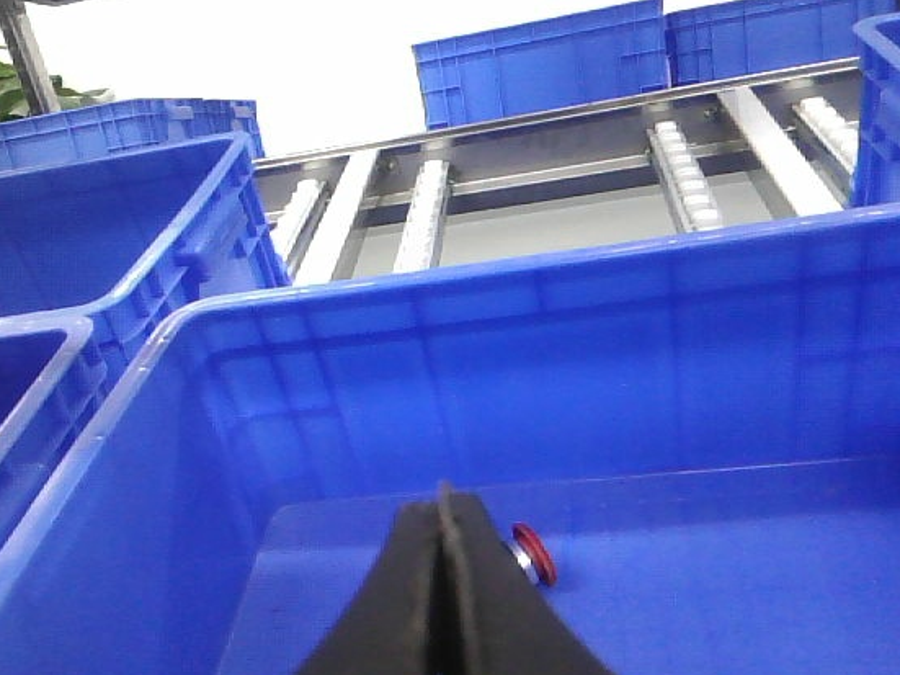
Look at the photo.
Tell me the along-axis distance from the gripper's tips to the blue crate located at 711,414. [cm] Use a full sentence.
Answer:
Only counting the approach direction, the blue crate located at 711,414 is forward of the fingertip plane by 33.3 centimeters.
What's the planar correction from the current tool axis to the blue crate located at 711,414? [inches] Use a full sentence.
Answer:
To center the blue crate located at 711,414 on the tool axis, the gripper moves 6.4 inches right and 5.4 inches down.
